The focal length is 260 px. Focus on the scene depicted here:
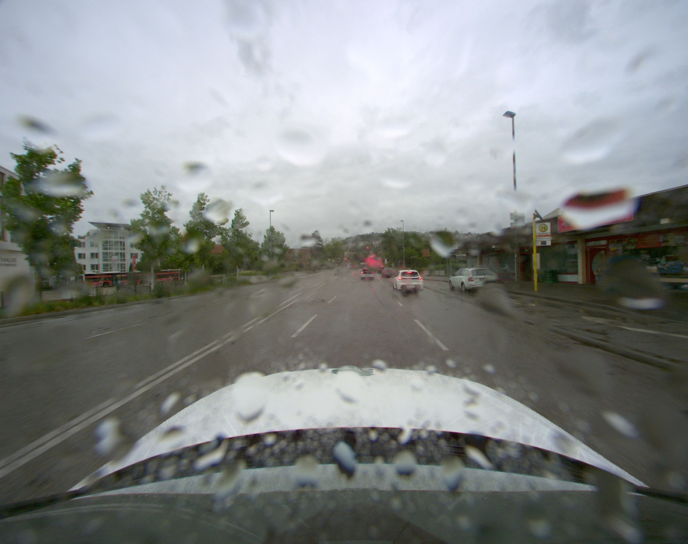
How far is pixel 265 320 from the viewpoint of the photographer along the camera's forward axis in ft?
25.8

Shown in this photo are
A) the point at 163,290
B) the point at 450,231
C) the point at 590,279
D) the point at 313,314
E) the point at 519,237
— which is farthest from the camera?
the point at 450,231

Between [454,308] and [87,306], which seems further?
[87,306]

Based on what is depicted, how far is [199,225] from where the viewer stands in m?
19.2

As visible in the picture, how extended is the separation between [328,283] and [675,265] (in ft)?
69.7

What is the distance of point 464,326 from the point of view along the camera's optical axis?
6.80m

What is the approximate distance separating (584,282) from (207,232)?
26141 mm

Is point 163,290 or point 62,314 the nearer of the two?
point 62,314

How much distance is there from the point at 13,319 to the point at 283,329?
29.9 ft

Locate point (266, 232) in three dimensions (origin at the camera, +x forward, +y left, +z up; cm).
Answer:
(3883, 1241, 565)

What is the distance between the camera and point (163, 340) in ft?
18.3

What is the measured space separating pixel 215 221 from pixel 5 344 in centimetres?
1577

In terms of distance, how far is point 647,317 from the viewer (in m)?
7.16

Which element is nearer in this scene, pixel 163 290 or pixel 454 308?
pixel 454 308

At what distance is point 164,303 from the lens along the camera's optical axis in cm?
1191

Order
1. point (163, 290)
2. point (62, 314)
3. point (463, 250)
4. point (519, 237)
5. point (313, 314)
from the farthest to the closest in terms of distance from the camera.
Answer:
point (463, 250)
point (519, 237)
point (163, 290)
point (62, 314)
point (313, 314)

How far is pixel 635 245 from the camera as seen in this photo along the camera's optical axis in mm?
13089

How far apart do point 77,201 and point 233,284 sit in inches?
503

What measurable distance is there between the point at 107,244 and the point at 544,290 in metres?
98.5

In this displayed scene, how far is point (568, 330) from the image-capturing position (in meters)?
6.08

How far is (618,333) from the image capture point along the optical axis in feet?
18.8

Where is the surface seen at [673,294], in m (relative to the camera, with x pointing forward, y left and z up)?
(9.70, -12.24, -0.88)

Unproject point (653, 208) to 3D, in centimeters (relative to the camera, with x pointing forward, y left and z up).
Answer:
(1056, -1249, 253)
